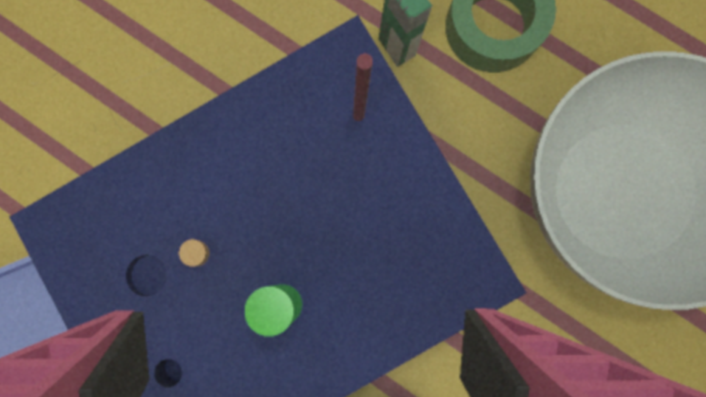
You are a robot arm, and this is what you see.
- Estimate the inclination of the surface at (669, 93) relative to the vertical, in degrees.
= 35
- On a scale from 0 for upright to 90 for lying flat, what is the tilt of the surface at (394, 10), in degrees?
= 1
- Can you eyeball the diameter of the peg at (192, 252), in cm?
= 1.0
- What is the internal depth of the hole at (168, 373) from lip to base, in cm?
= 1.4
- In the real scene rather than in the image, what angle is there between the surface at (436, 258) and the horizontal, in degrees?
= 0
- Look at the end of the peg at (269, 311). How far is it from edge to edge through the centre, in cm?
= 1.6
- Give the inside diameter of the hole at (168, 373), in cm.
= 1.1
